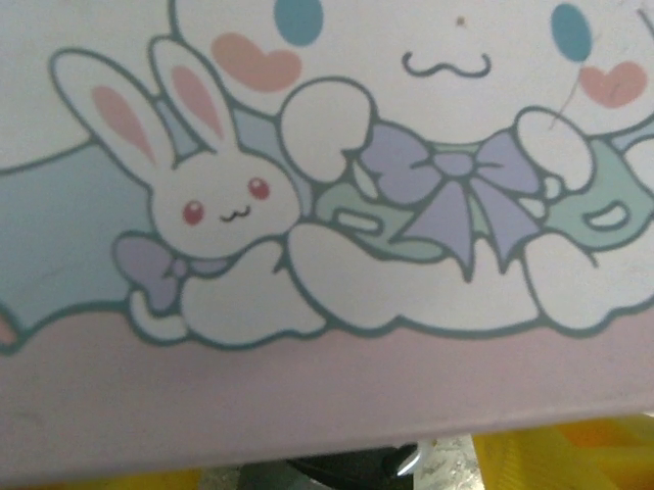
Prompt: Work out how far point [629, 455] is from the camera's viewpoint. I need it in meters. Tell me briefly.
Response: From the viewpoint of this photo, point [629, 455] is 0.058 meters away.

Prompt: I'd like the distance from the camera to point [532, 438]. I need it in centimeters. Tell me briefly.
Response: Point [532, 438] lies at roughly 6.4 centimeters from the camera.

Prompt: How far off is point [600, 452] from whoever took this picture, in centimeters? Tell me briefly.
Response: Measured from the camera, point [600, 452] is 5.8 centimeters away.

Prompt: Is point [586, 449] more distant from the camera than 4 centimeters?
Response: Yes

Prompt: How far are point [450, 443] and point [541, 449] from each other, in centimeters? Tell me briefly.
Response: From point [450, 443] to point [541, 449] it is 5.3 centimeters.

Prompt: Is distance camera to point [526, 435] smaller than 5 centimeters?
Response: No

